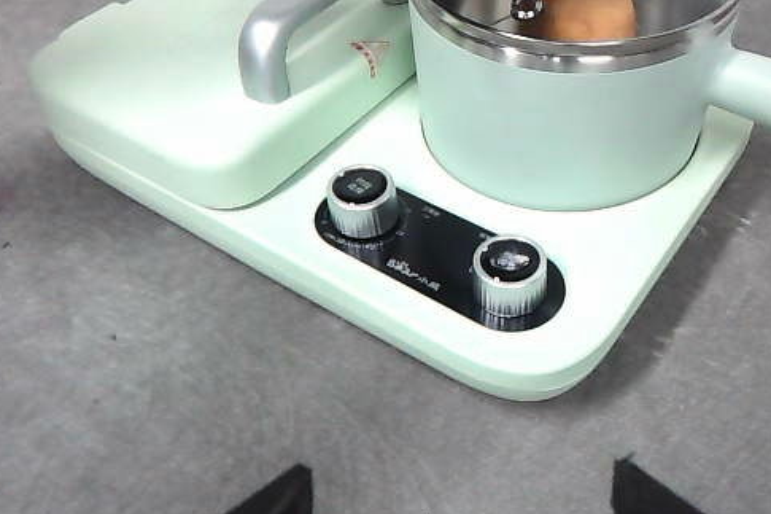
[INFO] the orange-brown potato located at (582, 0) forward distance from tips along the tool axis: 10.1 inches
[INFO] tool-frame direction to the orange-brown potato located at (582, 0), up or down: up
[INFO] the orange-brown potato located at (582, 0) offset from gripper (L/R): 2.2 inches right
